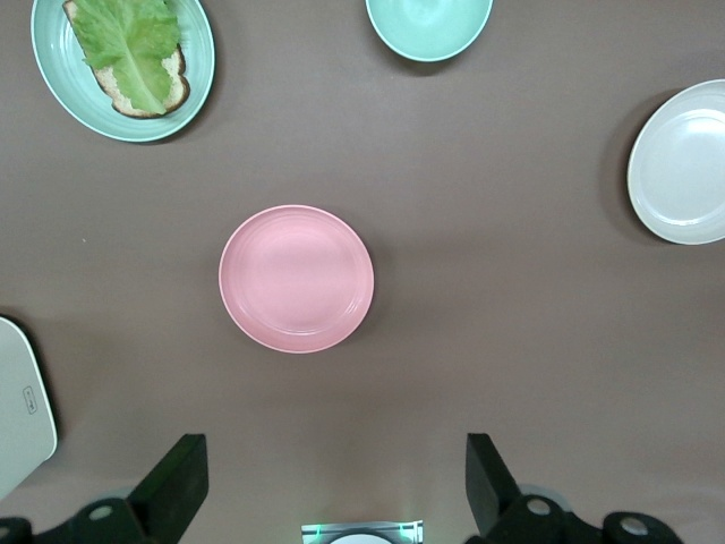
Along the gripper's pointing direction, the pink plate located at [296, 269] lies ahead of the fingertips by 42.4 centimeters.
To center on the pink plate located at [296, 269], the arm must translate left.
